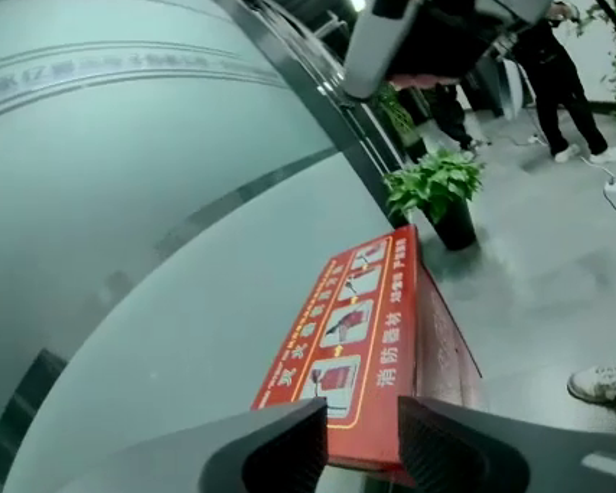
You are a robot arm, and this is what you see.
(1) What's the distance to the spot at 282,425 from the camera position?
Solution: 5.9 cm
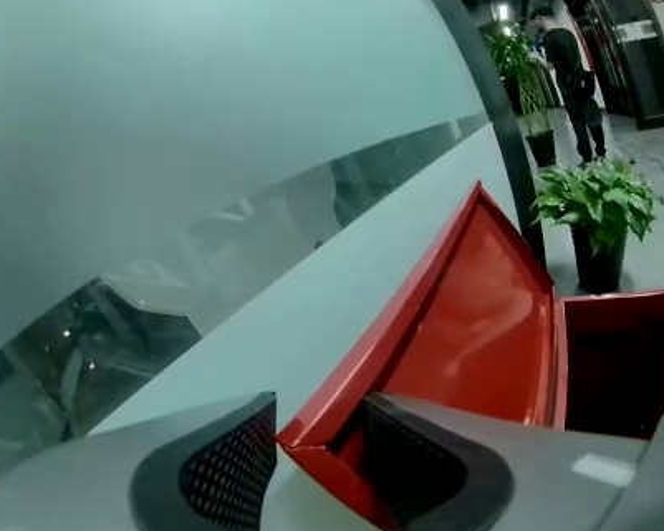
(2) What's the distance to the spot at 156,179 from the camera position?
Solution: 8.7 cm
